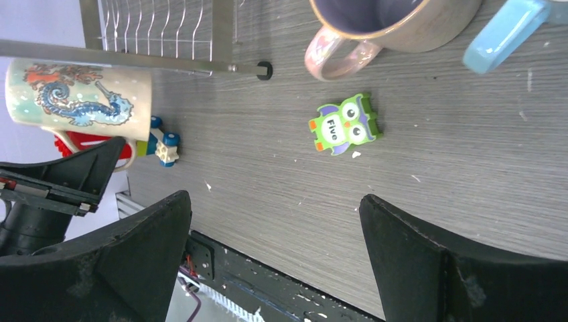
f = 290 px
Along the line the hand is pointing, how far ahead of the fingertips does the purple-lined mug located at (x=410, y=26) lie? 0.081 m.
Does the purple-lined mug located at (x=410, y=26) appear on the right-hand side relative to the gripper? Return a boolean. True
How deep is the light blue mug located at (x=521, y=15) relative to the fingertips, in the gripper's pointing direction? 0.058 m.
